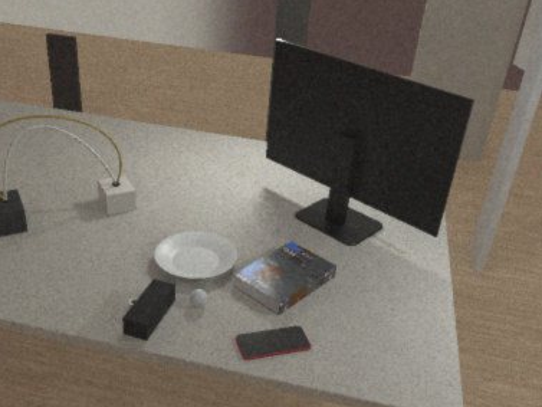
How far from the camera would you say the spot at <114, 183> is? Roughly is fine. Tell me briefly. It's roughly 1.7 m from the lens.
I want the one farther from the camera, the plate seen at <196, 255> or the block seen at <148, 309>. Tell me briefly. The plate is more distant.
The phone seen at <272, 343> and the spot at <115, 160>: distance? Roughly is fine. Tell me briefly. Roughly 1.0 m.
